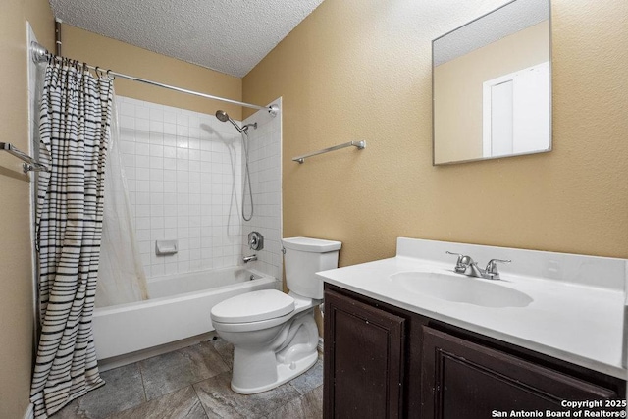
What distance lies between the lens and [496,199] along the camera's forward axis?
3.35ft

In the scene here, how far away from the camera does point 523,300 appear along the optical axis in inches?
31.7

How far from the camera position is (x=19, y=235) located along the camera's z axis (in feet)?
3.83

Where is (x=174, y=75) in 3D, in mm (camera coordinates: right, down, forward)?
(-1288, -1238, 2445)

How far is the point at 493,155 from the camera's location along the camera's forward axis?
40.2 inches

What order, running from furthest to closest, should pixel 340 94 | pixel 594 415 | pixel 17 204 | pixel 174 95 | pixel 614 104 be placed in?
pixel 174 95 > pixel 340 94 > pixel 17 204 > pixel 614 104 > pixel 594 415

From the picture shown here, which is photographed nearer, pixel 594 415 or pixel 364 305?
pixel 594 415

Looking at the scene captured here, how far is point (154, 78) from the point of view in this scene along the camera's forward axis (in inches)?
92.6

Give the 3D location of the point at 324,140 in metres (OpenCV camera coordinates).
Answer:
(0.07, -0.46, 1.80)

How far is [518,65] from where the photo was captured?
972 mm

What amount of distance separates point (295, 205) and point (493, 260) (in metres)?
1.37

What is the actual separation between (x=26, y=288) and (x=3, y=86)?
883mm

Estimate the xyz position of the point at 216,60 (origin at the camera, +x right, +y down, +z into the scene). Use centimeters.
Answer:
(-91, -139, 247)

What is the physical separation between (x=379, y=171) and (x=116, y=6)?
209 centimetres

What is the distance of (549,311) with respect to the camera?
66cm

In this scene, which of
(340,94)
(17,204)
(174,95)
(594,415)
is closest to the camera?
(594,415)

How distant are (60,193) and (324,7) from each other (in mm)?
1945

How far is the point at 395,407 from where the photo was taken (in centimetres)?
75

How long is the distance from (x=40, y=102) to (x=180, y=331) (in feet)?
5.09

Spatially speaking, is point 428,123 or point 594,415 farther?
point 428,123

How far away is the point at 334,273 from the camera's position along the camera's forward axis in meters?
1.04

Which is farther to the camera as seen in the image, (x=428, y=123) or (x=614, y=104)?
(x=428, y=123)

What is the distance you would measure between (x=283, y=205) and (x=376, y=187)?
970 millimetres
